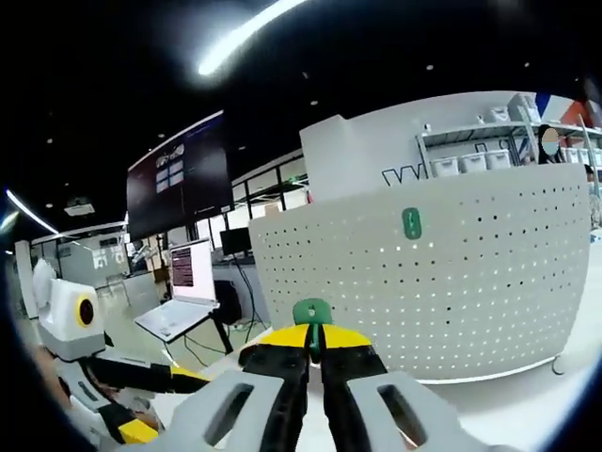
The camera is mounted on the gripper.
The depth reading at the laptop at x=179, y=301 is 27 in.
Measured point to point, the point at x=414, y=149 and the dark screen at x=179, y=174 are 106 in apart.
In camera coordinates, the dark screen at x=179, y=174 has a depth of 22 in.
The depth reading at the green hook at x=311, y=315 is 5 in.
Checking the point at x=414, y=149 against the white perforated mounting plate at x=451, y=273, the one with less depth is the white perforated mounting plate at x=451, y=273.
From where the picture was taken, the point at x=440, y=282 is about 10 in away.
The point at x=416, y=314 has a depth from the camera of 11 in.
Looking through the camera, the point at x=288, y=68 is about 68 in away.
